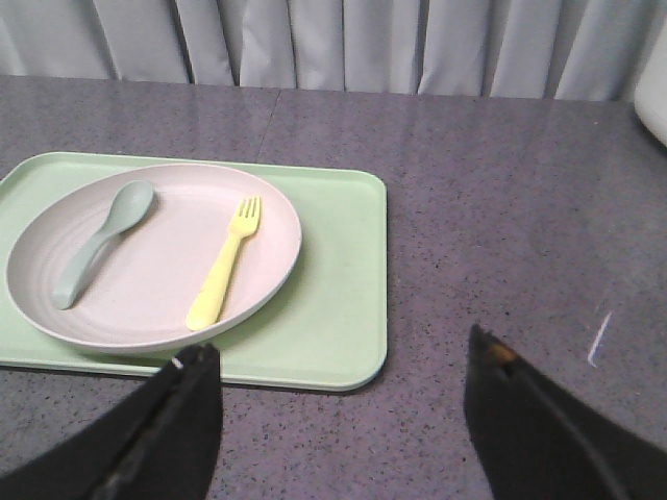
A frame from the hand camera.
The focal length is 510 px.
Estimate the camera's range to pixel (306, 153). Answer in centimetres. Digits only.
58.9
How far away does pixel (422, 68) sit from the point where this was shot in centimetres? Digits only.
71.4
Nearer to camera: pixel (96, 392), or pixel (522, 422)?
pixel (522, 422)
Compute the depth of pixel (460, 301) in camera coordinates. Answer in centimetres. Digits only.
40.8
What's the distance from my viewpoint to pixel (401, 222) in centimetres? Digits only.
49.0
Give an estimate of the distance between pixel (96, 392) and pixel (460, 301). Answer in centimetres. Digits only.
27.0
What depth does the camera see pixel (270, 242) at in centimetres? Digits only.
45.7
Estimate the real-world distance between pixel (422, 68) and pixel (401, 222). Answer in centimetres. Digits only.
32.0
